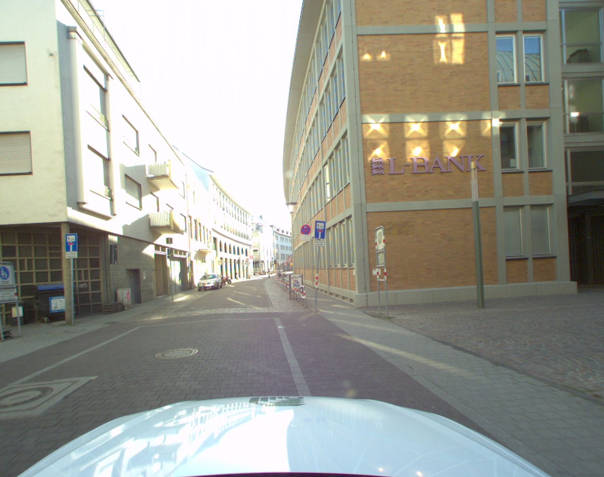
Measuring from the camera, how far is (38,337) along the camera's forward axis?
8810 millimetres

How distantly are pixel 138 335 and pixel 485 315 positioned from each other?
9.20 metres

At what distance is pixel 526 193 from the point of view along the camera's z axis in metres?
13.5

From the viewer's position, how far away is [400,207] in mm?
12530

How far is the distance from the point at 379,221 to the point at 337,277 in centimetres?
397

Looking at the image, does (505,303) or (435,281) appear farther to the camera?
(435,281)

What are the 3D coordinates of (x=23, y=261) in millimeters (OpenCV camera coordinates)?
(-10767, 836, 11924)

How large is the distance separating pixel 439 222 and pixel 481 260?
2568 mm

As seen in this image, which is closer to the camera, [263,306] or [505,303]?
[505,303]

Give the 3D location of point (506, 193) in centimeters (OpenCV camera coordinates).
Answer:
(755, -160, 1346)

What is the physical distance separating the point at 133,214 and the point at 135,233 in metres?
1.03

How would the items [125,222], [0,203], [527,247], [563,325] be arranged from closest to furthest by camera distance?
1. [563,325]
2. [0,203]
3. [527,247]
4. [125,222]

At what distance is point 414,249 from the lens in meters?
12.8

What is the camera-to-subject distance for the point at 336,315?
10684 millimetres

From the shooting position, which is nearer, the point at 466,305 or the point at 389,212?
the point at 466,305

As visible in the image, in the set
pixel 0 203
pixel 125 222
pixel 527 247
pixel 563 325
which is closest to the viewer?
pixel 563 325

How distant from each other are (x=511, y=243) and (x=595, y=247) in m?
7.11

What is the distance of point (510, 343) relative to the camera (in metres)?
6.17

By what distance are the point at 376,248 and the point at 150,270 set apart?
49.3 feet

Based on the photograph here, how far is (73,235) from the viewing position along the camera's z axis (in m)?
13.4

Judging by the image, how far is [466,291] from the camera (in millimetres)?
12649

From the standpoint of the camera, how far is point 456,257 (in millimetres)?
12972

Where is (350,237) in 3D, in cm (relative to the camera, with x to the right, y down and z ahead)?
(186, 0, 1375)
